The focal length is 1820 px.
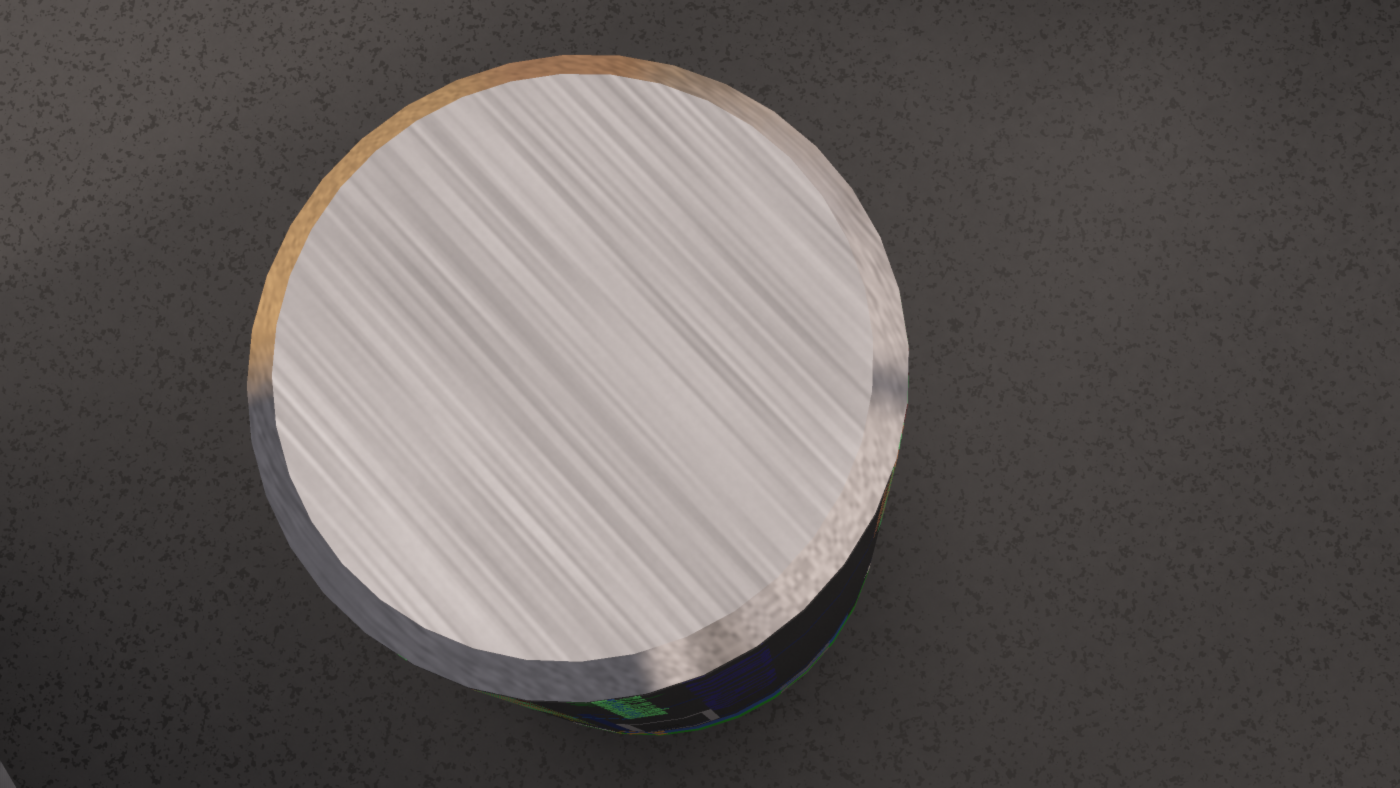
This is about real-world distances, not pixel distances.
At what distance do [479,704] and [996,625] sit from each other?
8.6cm

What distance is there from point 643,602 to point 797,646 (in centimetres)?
4.5

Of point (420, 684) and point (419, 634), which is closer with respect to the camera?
point (419, 634)

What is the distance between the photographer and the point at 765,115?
0.207 metres

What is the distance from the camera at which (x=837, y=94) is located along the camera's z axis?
0.320m

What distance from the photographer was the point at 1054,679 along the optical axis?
0.972 feet

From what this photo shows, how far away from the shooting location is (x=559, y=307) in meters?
0.200

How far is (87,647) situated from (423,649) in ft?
0.442

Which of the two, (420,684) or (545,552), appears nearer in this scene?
(545,552)

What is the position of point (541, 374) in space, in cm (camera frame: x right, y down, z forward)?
(-1.7, -0.2, 19.9)

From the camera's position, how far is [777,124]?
206 mm

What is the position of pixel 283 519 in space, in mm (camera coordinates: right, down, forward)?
(-46, 14, 200)

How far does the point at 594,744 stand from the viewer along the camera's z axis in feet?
0.979

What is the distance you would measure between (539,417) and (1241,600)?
0.487 ft

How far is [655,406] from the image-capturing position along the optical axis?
19.7 cm

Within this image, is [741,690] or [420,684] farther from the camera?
[420,684]

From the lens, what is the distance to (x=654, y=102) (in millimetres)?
205
